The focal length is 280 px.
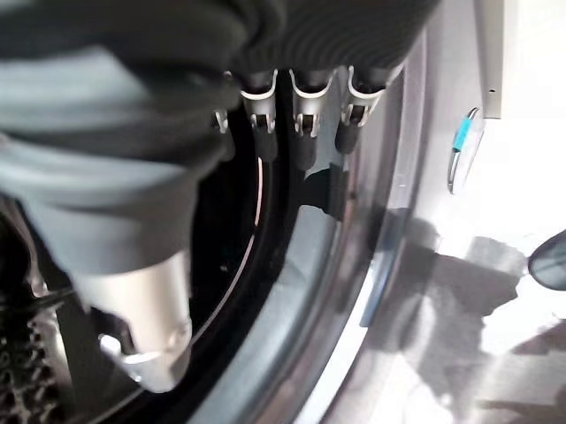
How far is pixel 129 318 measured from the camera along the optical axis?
7.3cm

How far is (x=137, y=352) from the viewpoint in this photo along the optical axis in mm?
79

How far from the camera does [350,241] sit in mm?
218

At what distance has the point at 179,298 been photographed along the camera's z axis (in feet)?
0.257

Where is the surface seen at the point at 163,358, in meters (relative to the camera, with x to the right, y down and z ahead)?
(-0.032, 0.040, 0.084)

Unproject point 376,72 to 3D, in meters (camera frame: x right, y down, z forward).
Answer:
(0.036, -0.052, 0.095)

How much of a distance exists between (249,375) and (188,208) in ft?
0.573

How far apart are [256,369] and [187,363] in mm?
122

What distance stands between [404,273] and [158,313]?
26.4cm

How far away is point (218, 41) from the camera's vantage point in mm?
49

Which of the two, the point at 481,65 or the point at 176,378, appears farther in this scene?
the point at 481,65

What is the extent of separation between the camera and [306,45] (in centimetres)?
6.5

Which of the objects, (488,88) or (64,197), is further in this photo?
(488,88)

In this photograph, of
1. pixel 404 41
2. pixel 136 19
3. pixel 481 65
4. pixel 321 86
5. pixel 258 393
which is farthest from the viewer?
pixel 481 65

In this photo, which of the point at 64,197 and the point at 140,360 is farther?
the point at 140,360

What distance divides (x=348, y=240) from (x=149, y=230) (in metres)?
0.177

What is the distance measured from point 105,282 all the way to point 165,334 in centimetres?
2.4

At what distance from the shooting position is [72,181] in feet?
0.164

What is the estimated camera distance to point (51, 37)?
0.038 m

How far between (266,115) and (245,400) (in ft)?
0.610

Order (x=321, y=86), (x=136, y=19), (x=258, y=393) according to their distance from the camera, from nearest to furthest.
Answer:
(x=136, y=19)
(x=321, y=86)
(x=258, y=393)

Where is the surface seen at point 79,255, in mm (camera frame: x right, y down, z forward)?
(-41, 7, 61)

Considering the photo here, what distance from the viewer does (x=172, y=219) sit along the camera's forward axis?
0.063 metres
